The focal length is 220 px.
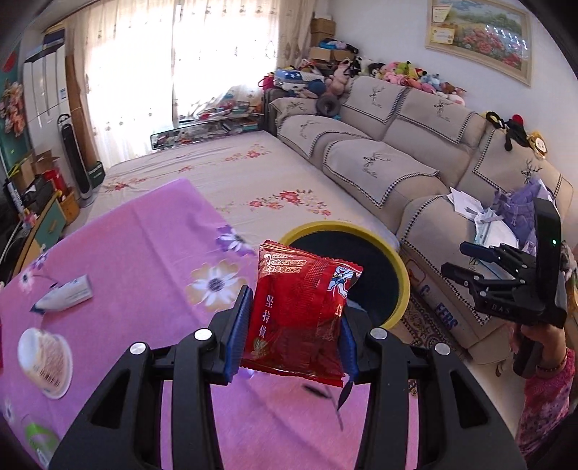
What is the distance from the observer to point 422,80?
121.1 cm

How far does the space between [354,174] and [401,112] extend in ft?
2.648

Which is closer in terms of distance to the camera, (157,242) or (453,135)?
(157,242)

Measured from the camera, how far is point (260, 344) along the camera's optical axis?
0.303ft

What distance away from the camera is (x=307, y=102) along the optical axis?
1853mm

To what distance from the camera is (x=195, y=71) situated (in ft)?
5.970

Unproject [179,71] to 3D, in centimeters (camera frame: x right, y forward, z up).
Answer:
(-119.4, 172.9, 186.2)

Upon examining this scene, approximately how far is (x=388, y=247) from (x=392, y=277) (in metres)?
0.057

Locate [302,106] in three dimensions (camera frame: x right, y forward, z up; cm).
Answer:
(14.9, 183.6, 124.7)

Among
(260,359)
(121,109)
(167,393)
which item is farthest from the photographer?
(121,109)

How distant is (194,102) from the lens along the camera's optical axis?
2101mm

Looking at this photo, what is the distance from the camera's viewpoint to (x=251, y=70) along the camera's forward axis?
2.064 meters

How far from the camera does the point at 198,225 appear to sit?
0.314 meters

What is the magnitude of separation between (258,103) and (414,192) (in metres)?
2.177

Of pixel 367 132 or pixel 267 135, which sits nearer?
pixel 367 132

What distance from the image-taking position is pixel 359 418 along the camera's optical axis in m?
0.148

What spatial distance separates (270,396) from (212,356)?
14.4 cm

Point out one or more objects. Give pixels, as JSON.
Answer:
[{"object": "red snack packet", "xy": [302, 311]}]
